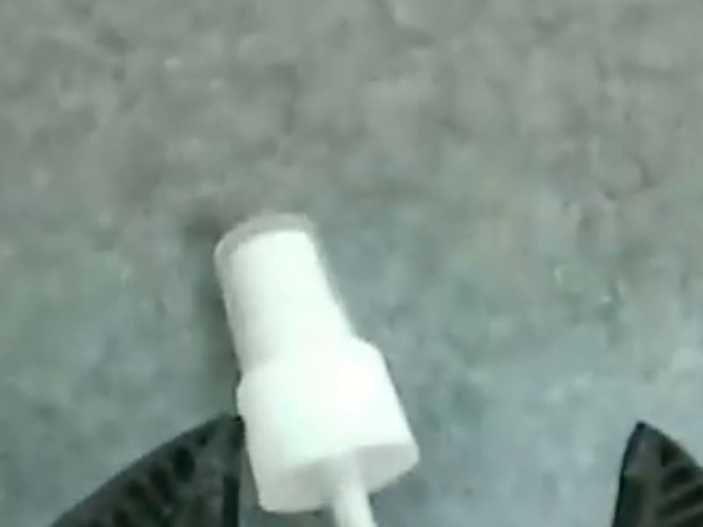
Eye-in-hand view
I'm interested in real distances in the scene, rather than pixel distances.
The vector from the spot at pixel 579,285 to the spot at pixel 663,399 has a length of two centimetres.
The vector from the spot at pixel 572,321 to the spot at pixel 246,396 has a length of six centimetres.
The vector from the spot at pixel 220,248 to the spot at pixel 628,297 has a length of seven centimetres.
The spot at pixel 246,396 has a depth from the camera of fourteen centimetres.
The distance between the lens and the spot at pixel 628,297 is sixteen centimetres.
